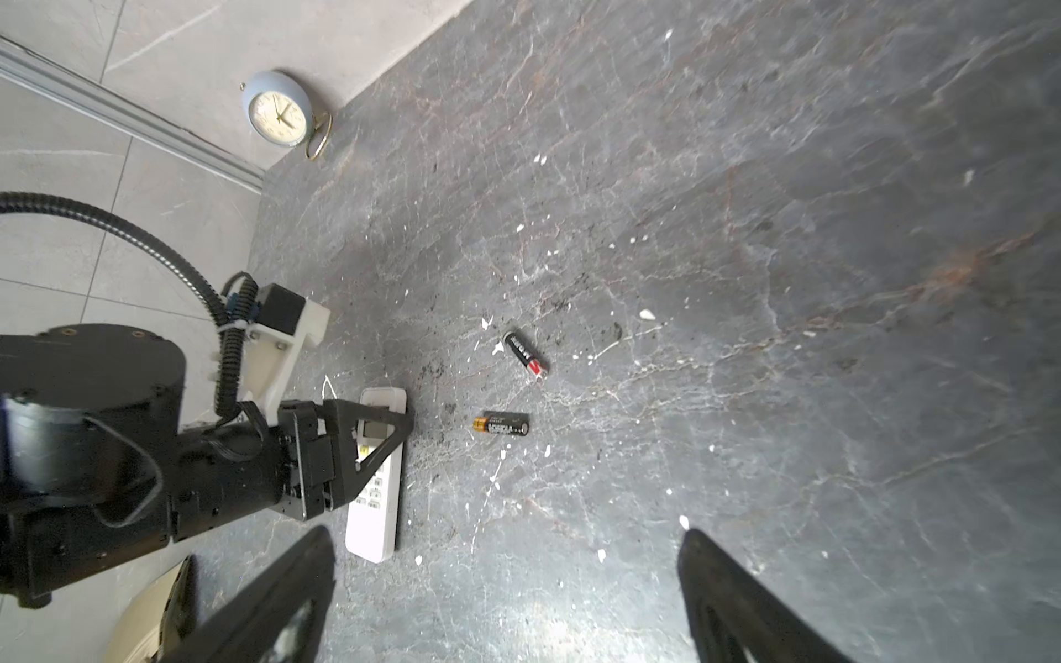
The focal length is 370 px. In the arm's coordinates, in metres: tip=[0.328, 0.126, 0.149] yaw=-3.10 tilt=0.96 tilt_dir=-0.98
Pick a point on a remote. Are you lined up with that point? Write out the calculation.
Remote: pixel (373, 509)
Spot straight below the gripper: (655, 497)
Error right in the image ≈ -0.230 m
Error up in the image ≈ -0.017 m
Image right, in the arm's axes = (cos(yaw), sin(yaw)) = (cos(-3.10), sin(-3.10)) = (-0.999, -0.042)
Image up, in the arm's axes = (-sin(yaw), cos(yaw)) = (0.042, -0.999)
Move = error right * image right + error up * image up = -0.230 * (-0.999, -0.042) + (-0.017) * (0.042, -0.999) = (0.229, 0.027) m
Goal = tip + move = (0.328, 0.126) + (0.229, 0.027) = (0.557, 0.153) m
Distance to move = sqrt(0.229^2 + 0.027^2) = 0.231 m
Lined up (within 0.02 m)? 0.231 >= 0.02, so no
